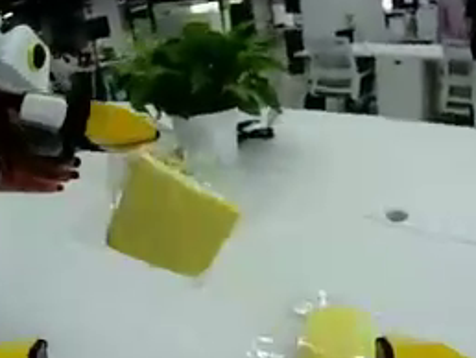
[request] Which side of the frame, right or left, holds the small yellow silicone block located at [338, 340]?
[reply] right
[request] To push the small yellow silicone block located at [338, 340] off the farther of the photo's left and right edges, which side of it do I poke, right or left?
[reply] right
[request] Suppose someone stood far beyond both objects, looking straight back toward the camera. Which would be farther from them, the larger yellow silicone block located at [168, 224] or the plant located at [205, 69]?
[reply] the larger yellow silicone block
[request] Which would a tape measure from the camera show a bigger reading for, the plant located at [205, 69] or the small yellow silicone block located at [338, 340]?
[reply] the plant
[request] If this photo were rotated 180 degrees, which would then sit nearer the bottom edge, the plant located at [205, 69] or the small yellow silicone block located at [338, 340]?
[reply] the plant
